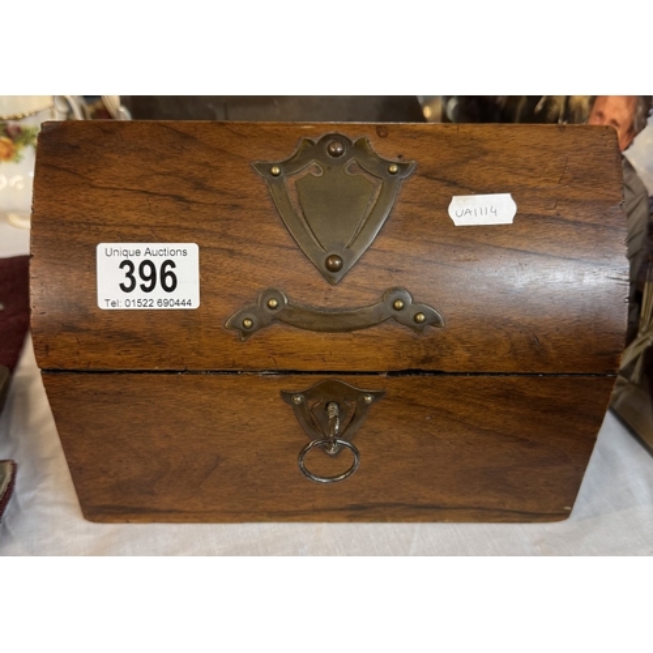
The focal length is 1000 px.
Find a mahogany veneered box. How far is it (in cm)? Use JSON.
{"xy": [329, 315], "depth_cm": 37.9}
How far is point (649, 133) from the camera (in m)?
0.477
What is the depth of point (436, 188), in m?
0.385
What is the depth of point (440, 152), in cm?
38.9
